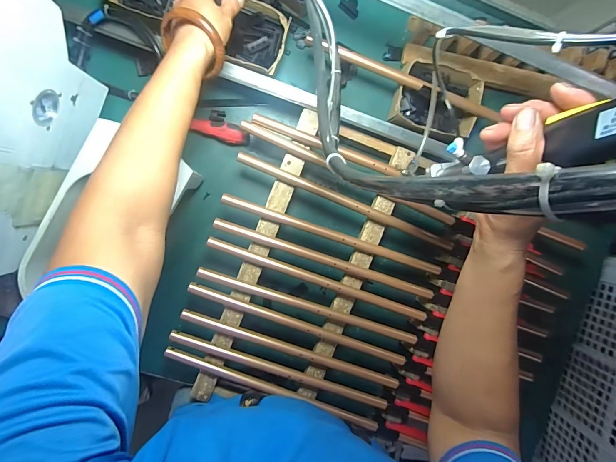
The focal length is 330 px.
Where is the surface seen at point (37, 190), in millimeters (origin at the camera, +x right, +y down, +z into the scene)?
(-374, -56, 461)

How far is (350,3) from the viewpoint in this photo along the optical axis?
562mm

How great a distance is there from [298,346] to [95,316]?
393 millimetres

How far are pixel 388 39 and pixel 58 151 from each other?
0.545m

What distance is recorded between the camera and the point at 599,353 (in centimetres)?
69.9

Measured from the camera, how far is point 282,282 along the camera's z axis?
1.972 feet

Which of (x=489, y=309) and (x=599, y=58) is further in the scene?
(x=599, y=58)

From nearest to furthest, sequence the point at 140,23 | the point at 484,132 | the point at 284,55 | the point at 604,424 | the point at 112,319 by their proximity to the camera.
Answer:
the point at 112,319, the point at 484,132, the point at 140,23, the point at 284,55, the point at 604,424

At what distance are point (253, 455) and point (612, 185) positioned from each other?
1.001ft

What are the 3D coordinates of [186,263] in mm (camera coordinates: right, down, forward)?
(-210, 56, 575)

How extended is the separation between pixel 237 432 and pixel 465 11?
0.689 metres

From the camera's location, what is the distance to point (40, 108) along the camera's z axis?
0.414 m

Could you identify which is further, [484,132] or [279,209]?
[279,209]

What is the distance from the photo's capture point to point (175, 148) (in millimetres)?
346

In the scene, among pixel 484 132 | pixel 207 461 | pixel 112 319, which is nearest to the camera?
pixel 112 319

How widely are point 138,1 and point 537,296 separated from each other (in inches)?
33.92

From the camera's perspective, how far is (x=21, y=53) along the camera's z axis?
371mm

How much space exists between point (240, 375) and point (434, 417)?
30.6 cm

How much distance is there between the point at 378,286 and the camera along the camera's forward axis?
610 millimetres

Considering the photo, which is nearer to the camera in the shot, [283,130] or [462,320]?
[462,320]

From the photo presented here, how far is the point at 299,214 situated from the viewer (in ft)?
1.987

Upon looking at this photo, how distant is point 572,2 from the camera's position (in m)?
0.745

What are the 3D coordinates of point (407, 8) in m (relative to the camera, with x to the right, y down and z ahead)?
(0.131, -0.292, 0.439)
